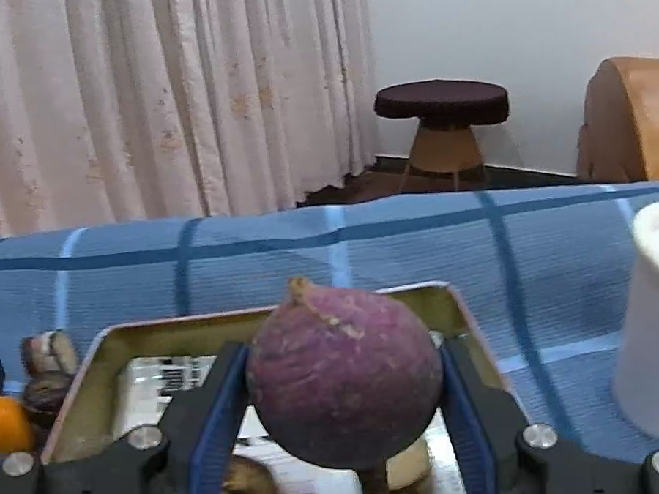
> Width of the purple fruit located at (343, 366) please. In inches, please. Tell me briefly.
The purple fruit located at (343, 366) has a width of 1.8 inches.
